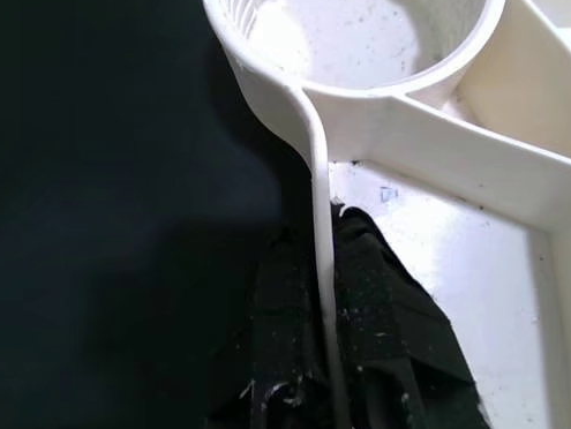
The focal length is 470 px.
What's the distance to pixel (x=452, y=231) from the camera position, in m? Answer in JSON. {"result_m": 0.135}
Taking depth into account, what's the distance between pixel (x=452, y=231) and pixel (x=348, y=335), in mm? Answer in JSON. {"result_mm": 80}
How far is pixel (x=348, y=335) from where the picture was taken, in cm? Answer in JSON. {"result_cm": 6.6}
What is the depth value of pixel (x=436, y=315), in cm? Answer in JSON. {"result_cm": 7.0}
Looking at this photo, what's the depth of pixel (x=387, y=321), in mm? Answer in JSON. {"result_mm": 66}
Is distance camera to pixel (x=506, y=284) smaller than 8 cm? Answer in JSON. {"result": false}
